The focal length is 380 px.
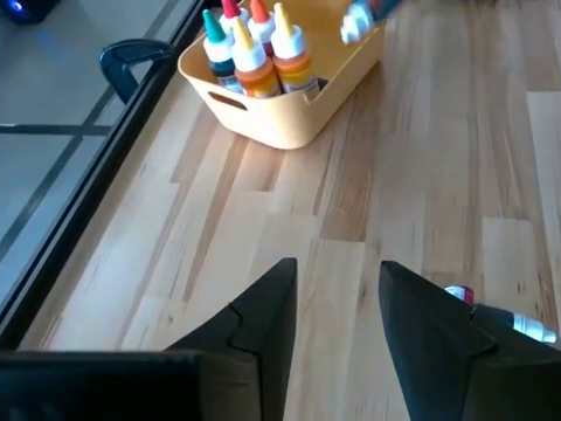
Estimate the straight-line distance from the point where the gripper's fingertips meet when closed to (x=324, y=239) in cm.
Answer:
20.5

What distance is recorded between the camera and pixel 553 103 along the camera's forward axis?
0.327 meters

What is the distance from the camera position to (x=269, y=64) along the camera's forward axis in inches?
12.98

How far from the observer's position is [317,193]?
34.0 cm

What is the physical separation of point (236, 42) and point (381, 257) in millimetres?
215

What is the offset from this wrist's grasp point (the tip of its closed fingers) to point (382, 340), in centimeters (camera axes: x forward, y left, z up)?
(14.7, -5.2, -7.0)

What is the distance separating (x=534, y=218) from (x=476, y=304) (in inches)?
3.45

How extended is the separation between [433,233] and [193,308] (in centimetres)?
20.0

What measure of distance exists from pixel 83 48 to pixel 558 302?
296.9 cm

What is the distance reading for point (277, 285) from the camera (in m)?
0.086

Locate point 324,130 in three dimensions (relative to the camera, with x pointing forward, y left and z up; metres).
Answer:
(0.383, -0.045, 0.081)

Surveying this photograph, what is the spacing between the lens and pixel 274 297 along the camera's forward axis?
80mm

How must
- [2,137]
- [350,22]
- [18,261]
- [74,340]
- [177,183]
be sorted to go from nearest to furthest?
[350,22] → [74,340] → [177,183] → [18,261] → [2,137]

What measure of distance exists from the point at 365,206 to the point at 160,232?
19.0 centimetres

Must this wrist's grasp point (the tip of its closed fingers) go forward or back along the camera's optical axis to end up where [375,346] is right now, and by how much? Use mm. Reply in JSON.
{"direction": "forward", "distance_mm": 146}

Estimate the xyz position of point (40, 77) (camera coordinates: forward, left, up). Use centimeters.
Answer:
(248.1, 149.6, 83.0)

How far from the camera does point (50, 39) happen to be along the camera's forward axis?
275.6 centimetres

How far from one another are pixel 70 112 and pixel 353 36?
2.258 m

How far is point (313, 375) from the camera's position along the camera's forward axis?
0.255 metres

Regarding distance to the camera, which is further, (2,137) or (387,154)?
(2,137)

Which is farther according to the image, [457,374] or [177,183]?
[177,183]

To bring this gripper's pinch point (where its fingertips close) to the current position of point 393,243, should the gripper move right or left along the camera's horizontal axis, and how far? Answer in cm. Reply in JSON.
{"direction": "right", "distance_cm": 7.0}

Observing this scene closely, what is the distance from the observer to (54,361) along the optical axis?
3.6cm

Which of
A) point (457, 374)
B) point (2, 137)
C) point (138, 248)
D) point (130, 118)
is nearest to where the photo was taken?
point (457, 374)

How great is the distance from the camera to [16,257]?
161.9cm

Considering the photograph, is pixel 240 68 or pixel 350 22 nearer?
pixel 350 22

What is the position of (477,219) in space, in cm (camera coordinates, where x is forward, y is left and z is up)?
(28.5, -15.5, -0.7)
